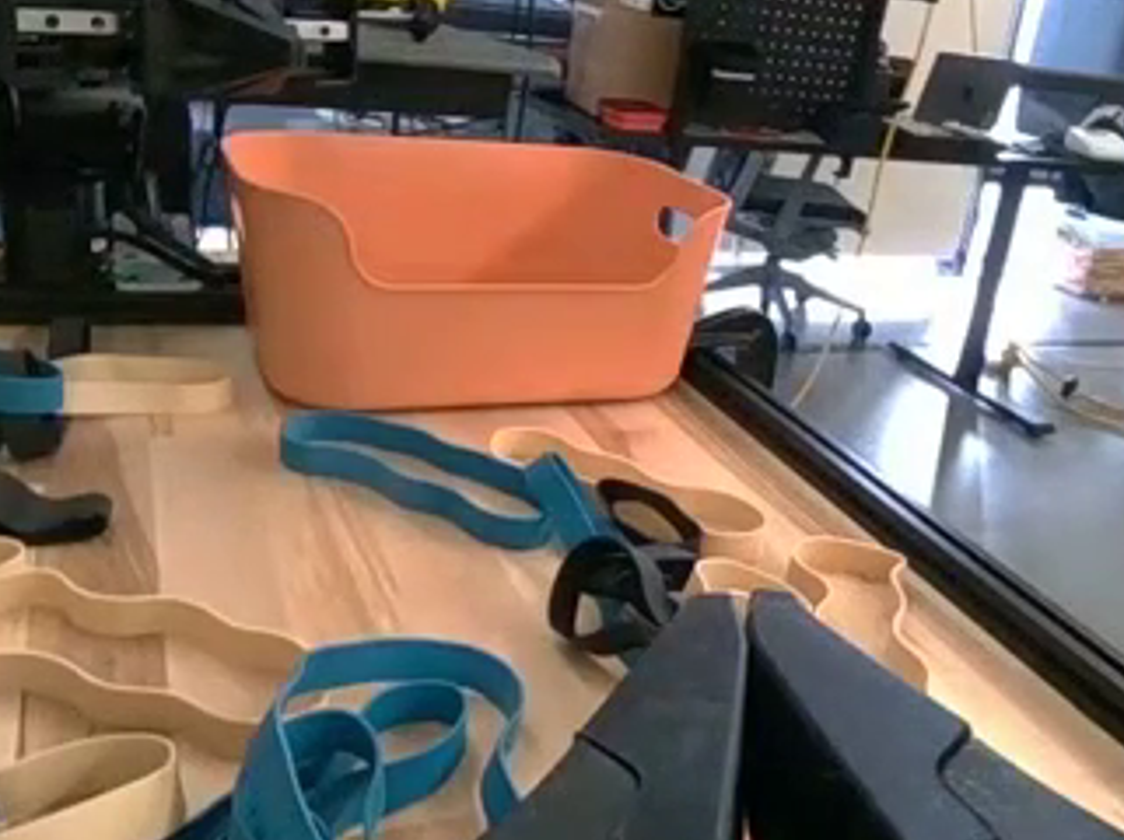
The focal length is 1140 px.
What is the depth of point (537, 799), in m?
0.07
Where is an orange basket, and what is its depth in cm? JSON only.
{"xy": [495, 222], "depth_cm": 76.8}
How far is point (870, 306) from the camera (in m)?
4.15
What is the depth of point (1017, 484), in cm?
300.5
